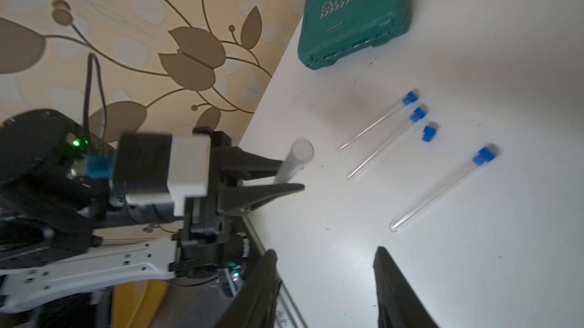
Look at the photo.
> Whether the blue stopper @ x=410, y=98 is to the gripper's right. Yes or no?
yes
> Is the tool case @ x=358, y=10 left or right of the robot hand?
right
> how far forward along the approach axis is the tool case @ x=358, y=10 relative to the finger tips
0.408 metres
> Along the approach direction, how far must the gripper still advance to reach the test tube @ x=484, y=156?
0.172 metres
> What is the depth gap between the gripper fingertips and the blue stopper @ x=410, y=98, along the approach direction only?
0.279 metres
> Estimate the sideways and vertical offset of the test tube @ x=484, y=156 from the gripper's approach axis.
right 0.200 metres and down 0.054 metres
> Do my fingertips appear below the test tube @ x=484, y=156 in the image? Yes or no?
yes
